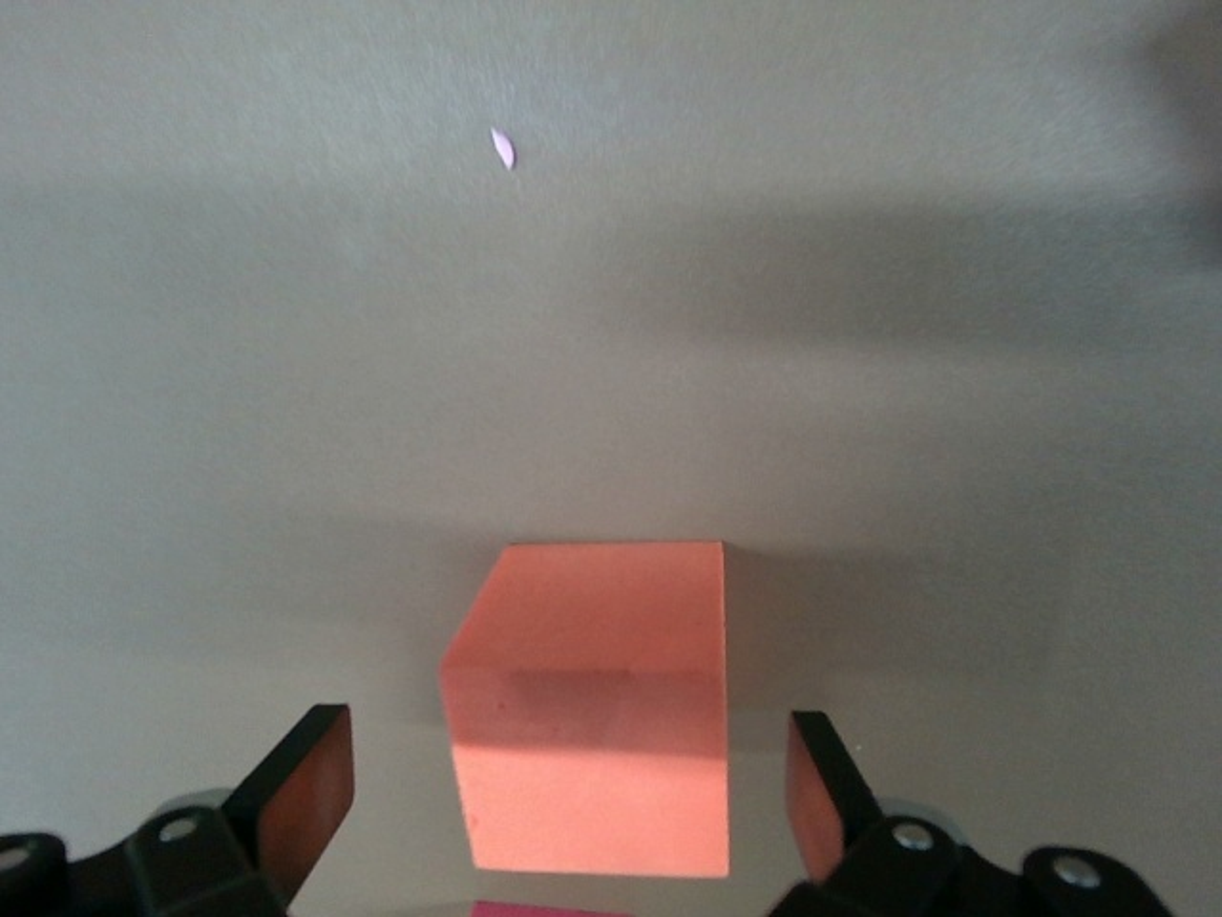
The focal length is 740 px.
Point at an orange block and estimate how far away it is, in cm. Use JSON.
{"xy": [583, 667], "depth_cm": 14.9}
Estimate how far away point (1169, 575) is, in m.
0.19
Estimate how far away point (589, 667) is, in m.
0.15
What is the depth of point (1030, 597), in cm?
19.6
